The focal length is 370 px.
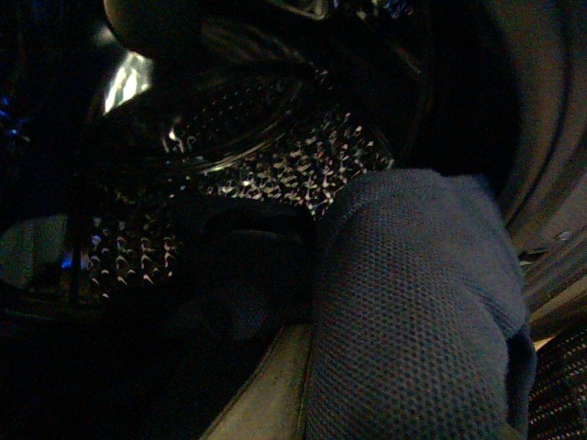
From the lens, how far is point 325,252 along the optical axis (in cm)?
7.5

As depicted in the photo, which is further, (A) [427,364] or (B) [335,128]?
(B) [335,128]

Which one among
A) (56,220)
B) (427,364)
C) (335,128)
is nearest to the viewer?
(427,364)

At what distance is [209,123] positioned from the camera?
0.572 metres

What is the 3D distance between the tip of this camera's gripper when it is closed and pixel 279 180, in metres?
0.465

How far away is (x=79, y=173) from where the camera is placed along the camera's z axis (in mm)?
502

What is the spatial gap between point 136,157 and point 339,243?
0.549m

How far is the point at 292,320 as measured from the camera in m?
0.080

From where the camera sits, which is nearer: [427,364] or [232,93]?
[427,364]

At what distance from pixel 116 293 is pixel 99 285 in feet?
0.082

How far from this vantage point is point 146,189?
1.773 ft

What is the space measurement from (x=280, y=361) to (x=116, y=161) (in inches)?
21.60

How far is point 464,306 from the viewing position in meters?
0.060

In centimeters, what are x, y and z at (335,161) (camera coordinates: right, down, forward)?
(6.1, -9.2, 53.3)

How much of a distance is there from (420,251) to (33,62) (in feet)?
1.658

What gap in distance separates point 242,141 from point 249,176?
0.059m

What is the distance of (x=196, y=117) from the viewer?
567 millimetres

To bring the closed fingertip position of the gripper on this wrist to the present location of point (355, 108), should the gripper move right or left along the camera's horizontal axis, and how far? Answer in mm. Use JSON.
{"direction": "right", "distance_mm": 80}

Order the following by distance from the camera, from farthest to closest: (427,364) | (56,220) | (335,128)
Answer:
(335,128), (56,220), (427,364)

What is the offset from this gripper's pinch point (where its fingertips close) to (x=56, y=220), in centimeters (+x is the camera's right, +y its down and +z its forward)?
(-28.8, -2.4, 32.4)

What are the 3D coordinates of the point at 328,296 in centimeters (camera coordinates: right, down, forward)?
(0.6, 1.3, 6.7)

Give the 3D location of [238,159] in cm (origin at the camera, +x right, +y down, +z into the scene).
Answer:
(-8.7, -10.3, 58.0)

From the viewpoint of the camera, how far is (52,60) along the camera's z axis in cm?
42.5

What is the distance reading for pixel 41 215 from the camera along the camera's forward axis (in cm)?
41.1

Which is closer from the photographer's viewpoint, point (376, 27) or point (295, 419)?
point (295, 419)

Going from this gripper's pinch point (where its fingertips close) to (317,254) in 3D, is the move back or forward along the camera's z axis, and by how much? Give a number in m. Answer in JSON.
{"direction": "back", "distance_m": 0.024}

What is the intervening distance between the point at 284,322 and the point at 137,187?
516 mm
